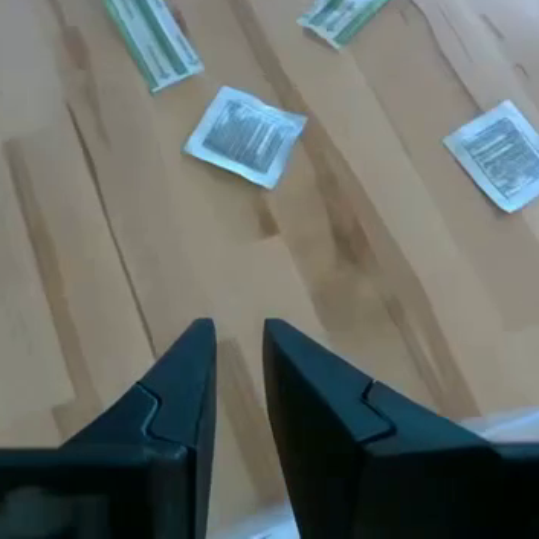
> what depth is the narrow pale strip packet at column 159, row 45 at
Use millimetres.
312 millimetres
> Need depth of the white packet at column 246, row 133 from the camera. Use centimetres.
29 centimetres
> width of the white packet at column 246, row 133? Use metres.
0.06 metres
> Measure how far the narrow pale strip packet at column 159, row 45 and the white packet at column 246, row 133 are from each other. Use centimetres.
8 centimetres
